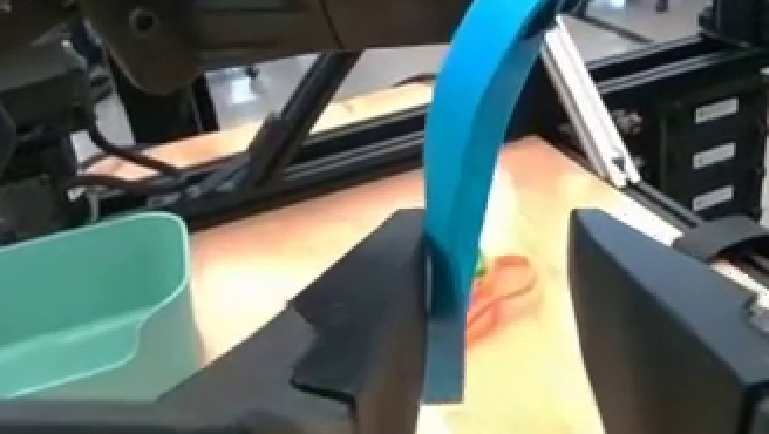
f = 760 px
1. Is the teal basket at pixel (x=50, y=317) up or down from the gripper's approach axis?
down
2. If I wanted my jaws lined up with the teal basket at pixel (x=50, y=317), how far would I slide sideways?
22 cm to the left
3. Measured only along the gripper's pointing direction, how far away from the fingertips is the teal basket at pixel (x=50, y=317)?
approx. 25 cm
